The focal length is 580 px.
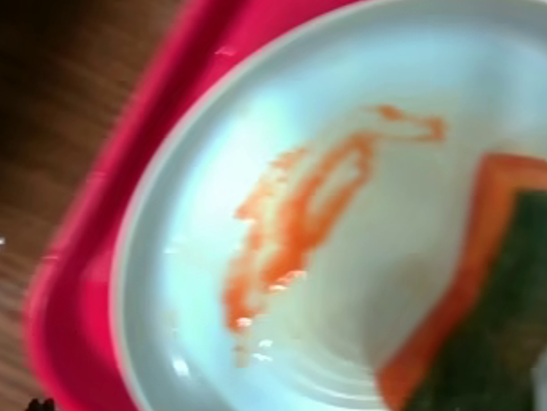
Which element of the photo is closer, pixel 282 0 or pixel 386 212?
pixel 282 0

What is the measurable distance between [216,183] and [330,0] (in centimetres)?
6.0

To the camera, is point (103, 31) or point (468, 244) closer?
point (103, 31)

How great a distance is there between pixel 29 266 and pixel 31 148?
0.129 feet

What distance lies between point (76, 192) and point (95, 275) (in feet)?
0.089

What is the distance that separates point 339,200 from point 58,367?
0.103 m

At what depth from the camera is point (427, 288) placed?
0.190 m

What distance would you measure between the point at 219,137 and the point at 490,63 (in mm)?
81

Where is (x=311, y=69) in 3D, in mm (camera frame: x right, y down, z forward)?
(10, -38, 164)

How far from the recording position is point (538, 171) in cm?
17.8

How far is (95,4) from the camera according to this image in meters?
0.155

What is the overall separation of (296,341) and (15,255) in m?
0.096

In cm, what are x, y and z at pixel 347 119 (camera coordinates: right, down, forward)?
(2.1, -2.5, 17.1)

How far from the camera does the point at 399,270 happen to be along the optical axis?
0.190 meters

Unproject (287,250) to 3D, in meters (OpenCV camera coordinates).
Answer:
(0.004, 0.014, 0.185)

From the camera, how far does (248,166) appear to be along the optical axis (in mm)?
173

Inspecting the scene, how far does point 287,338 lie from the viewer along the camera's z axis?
196mm

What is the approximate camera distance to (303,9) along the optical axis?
6.32 inches

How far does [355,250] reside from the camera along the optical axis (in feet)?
0.613

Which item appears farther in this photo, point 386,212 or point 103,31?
point 386,212

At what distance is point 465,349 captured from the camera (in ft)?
0.572
